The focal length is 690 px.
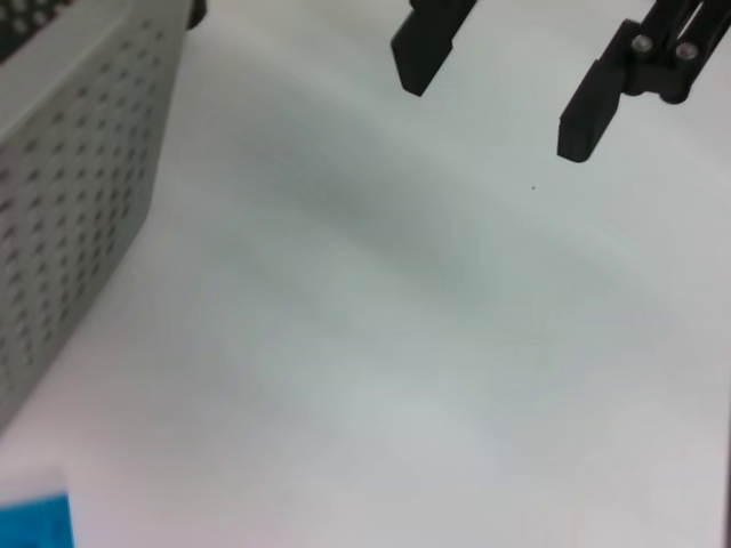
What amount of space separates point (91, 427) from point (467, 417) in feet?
0.506

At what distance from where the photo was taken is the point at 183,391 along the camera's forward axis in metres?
0.272

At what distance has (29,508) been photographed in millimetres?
228

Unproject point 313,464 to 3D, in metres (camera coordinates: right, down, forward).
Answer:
(-0.018, 0.073, 0.274)

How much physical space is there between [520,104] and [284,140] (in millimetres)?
163

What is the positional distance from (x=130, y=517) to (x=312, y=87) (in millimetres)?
239

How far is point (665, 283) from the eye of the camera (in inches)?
15.45

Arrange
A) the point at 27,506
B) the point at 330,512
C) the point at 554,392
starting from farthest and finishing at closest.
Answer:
the point at 554,392, the point at 330,512, the point at 27,506

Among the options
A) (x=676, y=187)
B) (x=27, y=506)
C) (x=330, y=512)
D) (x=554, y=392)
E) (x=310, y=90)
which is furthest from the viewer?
(x=676, y=187)

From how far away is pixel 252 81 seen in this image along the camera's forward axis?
0.369 metres

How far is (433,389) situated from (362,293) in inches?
2.14

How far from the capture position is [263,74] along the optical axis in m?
0.374

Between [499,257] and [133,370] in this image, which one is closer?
[133,370]

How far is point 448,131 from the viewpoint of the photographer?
39.9cm

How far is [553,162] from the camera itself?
0.415 metres

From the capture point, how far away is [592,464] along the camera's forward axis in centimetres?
31.6

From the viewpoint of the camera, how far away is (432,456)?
0.292 m

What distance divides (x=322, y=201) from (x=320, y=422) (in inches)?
4.49

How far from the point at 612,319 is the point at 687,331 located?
0.153 feet

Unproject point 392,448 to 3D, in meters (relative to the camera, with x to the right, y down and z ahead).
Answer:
(0.014, 0.070, 0.288)

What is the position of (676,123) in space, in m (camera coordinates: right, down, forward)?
(0.216, -0.106, 0.477)

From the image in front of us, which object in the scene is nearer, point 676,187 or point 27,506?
point 27,506
